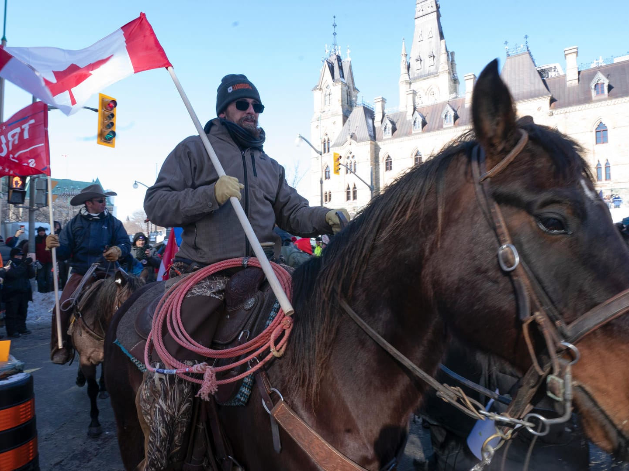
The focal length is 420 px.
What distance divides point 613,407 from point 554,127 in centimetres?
84

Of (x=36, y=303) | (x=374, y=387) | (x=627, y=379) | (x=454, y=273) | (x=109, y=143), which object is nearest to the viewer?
(x=627, y=379)

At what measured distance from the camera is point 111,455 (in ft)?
14.9

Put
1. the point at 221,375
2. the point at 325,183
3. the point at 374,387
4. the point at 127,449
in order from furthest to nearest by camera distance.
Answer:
the point at 325,183 → the point at 127,449 → the point at 221,375 → the point at 374,387

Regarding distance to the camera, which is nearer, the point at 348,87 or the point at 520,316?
the point at 520,316

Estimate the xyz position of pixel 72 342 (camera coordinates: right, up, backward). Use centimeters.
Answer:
(-320, -142, -553)

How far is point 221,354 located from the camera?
1.98 meters

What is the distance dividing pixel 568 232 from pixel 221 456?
1972 millimetres

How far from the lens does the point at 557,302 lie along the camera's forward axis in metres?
1.22

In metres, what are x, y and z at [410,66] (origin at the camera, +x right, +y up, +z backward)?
(15.36, 27.09, -67.93)

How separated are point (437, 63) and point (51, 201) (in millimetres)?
69170

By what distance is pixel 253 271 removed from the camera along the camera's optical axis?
2285 mm

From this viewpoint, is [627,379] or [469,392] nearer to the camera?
[627,379]

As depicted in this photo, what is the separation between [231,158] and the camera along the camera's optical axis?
2.58m

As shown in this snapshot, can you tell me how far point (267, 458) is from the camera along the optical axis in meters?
1.78

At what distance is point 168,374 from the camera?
7.05 feet

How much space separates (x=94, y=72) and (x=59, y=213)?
49.3 m

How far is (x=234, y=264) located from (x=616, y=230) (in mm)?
1766

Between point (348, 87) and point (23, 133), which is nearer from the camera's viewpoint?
point (23, 133)

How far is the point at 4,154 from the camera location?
5.05 m

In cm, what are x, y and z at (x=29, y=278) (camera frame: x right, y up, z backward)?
(-713, -108, -1041)

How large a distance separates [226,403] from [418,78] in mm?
70900

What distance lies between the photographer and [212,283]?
237 centimetres
